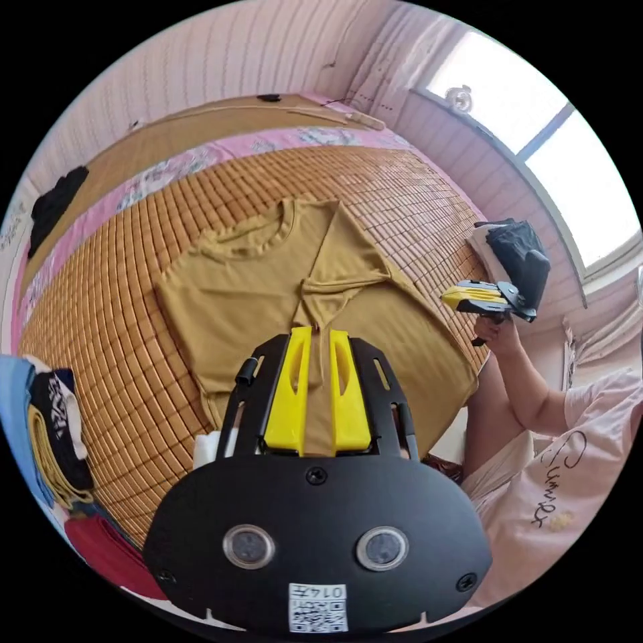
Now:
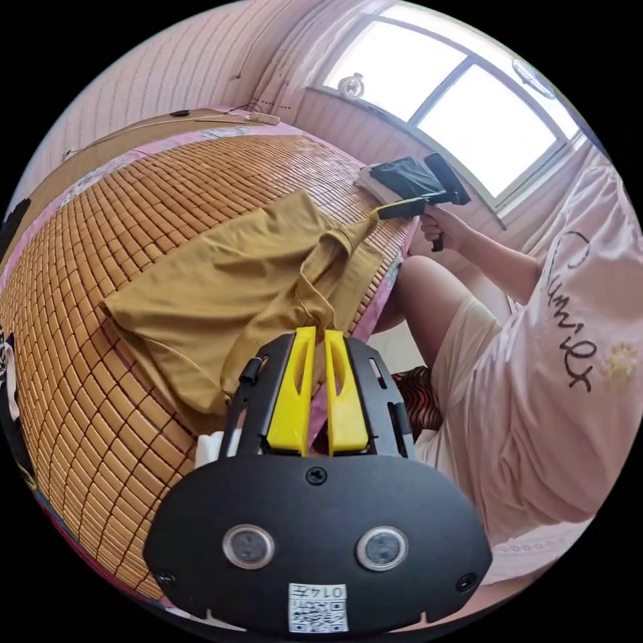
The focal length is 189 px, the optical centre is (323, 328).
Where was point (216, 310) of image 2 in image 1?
[318, 437]
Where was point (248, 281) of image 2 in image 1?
hidden
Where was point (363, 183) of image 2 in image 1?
[474, 243]
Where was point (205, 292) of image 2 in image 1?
[309, 418]
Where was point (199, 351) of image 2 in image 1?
hidden
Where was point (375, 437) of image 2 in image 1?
on the gripper
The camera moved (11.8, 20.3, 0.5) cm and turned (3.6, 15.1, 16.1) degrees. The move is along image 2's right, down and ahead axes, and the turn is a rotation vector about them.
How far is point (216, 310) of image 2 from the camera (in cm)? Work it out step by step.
Same point in image 1: (318, 437)
Lens distortion: too large to triangulate
Depth by eye ≈ 22.9 cm
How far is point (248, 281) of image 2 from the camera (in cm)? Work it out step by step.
Same point in image 1: hidden, so can't triangulate
Depth by eye ≈ 26.6 cm
